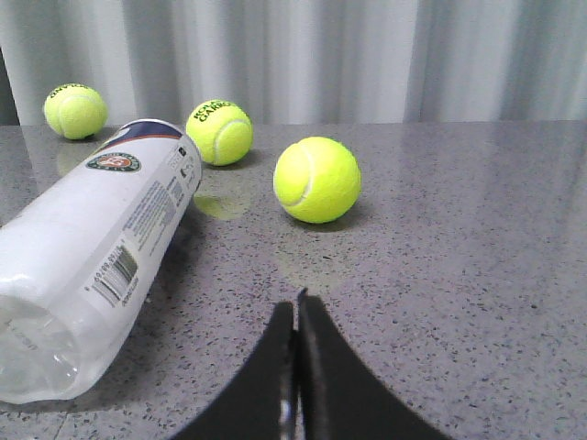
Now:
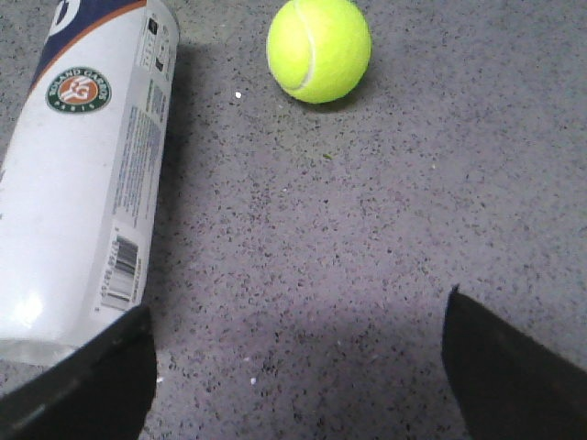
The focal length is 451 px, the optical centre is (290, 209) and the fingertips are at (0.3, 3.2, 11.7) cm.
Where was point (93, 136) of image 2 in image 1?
[119, 183]
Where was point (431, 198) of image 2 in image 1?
[432, 285]
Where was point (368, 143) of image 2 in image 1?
[365, 250]
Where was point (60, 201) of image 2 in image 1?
[80, 207]
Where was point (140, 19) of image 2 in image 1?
[173, 144]
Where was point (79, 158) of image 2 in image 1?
[104, 190]
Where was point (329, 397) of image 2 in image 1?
out of view
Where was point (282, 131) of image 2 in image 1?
[285, 242]
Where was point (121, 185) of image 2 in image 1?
[134, 217]
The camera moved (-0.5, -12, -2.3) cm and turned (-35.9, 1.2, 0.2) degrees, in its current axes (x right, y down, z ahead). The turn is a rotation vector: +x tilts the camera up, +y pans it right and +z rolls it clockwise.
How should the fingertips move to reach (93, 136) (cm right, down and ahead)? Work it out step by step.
Match in image 1: (119, 183)
Lens distortion: small
Without the rotation = (119, 183) rotated by (35.9, -1.2, -0.2) degrees = (56, -160)
Shift in y = -160 - 136 = -296 px
Pixels from centre = -160 - 209 = -369 px
Depth = (focal length × move down - pixels from centre × move ahead) / shift = (451 × (-12) - (-369) × (-2.3)) / (-296) = (-5412 - 848.7) / (-296) = -6260.7 / (-296) = 21.2 cm
Right of the camera = (x - centre x) × depth / focal length = (93 - 290) × 21.2 / 451 = -9.3 cm
Down from the camera = (y - centre y) × depth / focal length = (136 - 209) × 21.2 / 451 = -3.4 cm
Offset = (right, down, depth) - fingertips = (-9.3, -3.4, 21.2) - (0.3, 3.2, 11.7) = (-9.6, -6.6, 9.5) cm
Between the fingers? no
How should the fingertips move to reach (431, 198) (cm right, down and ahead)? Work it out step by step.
Match in image 1: (432, 285)
Lens distortion: small
Without the rotation = (432, 285) rotated by (35.9, -1.2, -0.2) degrees = (435, -14)
Shift in y = -14 - 198 = -212 px
Pixels from centre = -14 - 209 = -223 px
Depth = (focal length × move down - pixels from centre × move ahead) / shift = (451 × (-12) - (-223) × (-2.3)) / (-212) = (-5412 - 512.9) / (-212) = -5924.9 / (-212) = 27.9 cm
Right of the camera = (x - centre x) × depth / focal length = (431 - 290) × 27.9 / 451 = 8.7 cm
Down from the camera = (y - centre y) × depth / focal length = (198 - 209) × 27.9 / 451 = -0.7 cm
Offset = (right, down, depth) - fingertips = (8.7, -0.7, 27.9) - (0.3, 3.2, 11.7) = (8.4, -3.9, 16.2) cm
Between the fingers? no
